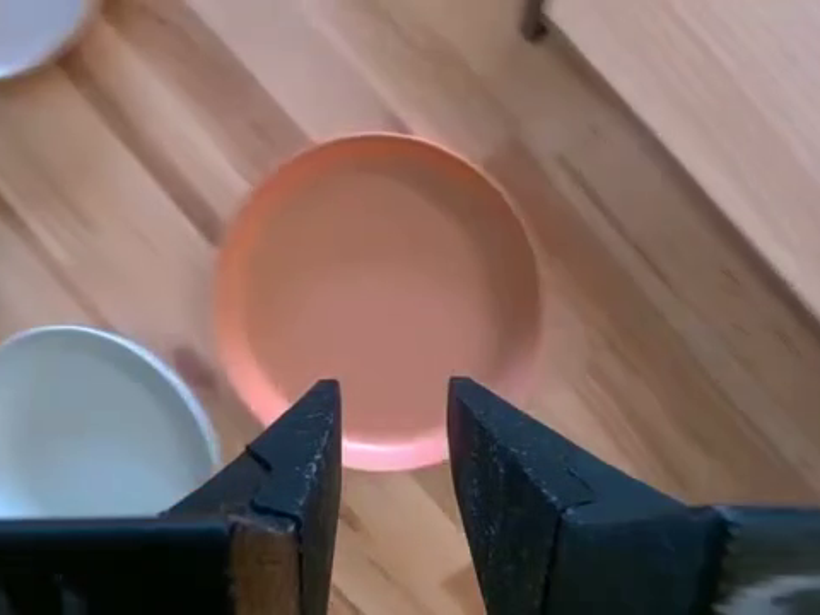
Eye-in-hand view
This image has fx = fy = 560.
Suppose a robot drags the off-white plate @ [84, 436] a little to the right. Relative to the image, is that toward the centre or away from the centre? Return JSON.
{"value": "toward the centre"}
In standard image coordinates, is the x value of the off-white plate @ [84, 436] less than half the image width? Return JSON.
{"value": "yes"}
